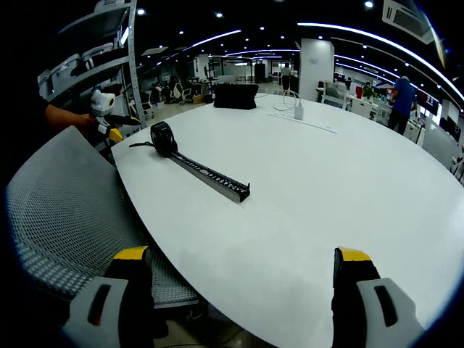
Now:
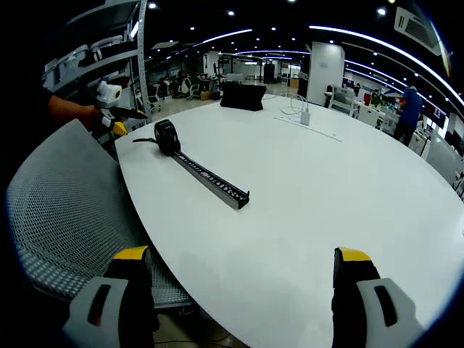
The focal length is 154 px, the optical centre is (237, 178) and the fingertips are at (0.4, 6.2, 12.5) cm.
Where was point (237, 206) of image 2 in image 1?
[239, 200]
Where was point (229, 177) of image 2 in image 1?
[228, 173]
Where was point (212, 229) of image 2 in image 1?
[215, 224]
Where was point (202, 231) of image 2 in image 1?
[205, 226]
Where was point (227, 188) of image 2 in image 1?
[227, 183]
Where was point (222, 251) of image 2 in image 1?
[226, 245]
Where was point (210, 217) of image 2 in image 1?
[212, 212]
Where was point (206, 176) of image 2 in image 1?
[205, 173]
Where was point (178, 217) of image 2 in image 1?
[180, 214]
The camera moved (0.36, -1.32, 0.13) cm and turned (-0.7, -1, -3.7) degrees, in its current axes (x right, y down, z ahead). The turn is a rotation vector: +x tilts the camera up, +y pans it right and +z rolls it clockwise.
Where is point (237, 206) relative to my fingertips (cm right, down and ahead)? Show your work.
Same point in image 1: (239, 200)
Lens distortion: small
Corrected for the turn = (239, 200) rotated by (0.7, 1, 3.7) degrees = (240, 198)
Parallax in y = 198 − 206 = -8 px, too small to triangulate
Depth ≈ 24.2 cm
Right of the camera ≈ 0.1 cm
Down from the camera ≈ 4.6 cm
From the fingertips = (right, down, depth) − fingertips = (0.1, 4.6, 24.2) − (0.4, 6.2, 12.5) = (-0.3, -1.6, 11.7) cm
Is that point where the fingertips would close? no
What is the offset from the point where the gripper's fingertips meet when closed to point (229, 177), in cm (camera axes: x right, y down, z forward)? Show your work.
Same point in image 1: (228, 173)
Lens distortion: small
Corrected for the turn = (228, 173) rotated by (0.7, 1, 3.7) degrees = (231, 171)
Parallax in y = 171 − 177 = -6 px, too small to triangulate
Depth ≈ 30.4 cm
Right of the camera ≈ -1.6 cm
Down from the camera ≈ 0.0 cm
From the fingertips = (right, down, depth) − fingertips = (-1.6, 0.0, 30.4) − (0.4, 6.2, 12.5) = (-2.0, -6.2, 17.9) cm
Is that point where the fingertips would close? no
